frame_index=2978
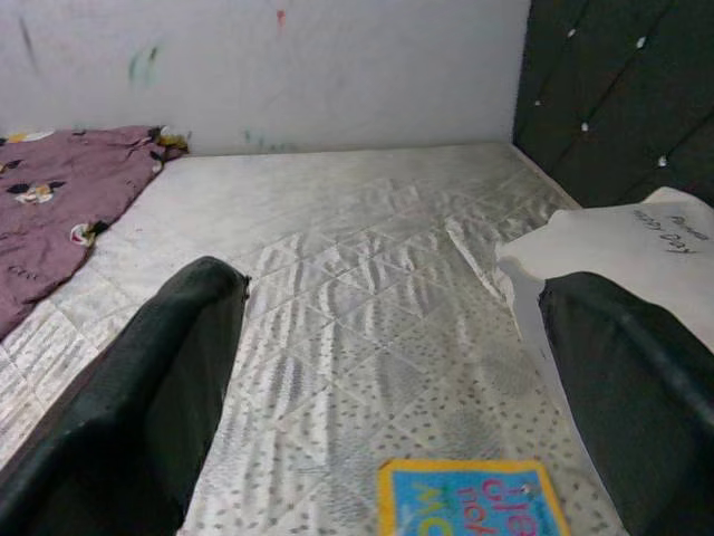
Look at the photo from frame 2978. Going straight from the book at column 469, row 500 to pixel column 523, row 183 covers 891 mm.
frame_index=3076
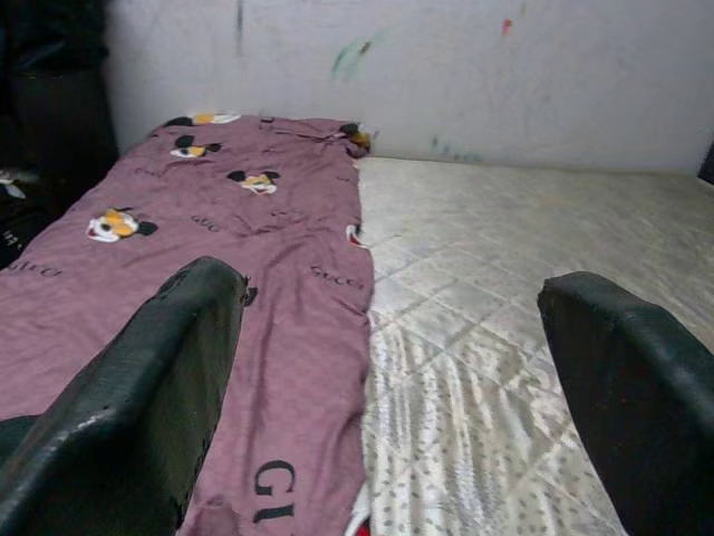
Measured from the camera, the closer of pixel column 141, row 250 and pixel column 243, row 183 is pixel column 141, row 250.
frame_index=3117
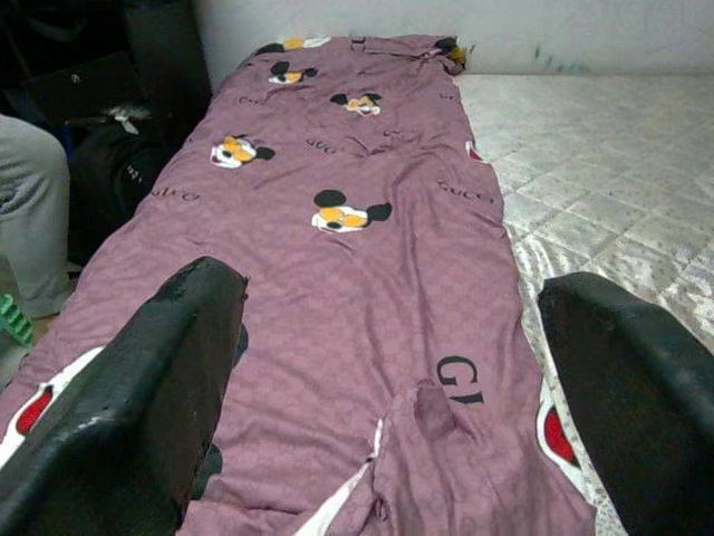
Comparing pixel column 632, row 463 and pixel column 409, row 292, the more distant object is pixel column 409, row 292.
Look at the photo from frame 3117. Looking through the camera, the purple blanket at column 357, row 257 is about 659 mm away.
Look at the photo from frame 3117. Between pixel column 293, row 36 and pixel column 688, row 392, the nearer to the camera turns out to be pixel column 688, row 392.
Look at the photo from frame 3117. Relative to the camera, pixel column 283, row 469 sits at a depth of 411 mm.
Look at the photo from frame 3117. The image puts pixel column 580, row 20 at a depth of 1245 mm.
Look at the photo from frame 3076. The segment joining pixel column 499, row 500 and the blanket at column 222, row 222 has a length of 699 mm.
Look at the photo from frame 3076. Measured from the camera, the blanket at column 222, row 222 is 933 mm away.
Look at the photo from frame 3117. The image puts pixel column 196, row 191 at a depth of 831 mm.
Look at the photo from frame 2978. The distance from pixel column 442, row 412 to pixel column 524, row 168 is 893 mm.
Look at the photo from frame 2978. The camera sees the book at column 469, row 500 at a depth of 481 mm.
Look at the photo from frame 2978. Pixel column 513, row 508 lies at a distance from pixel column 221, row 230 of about 794 mm.
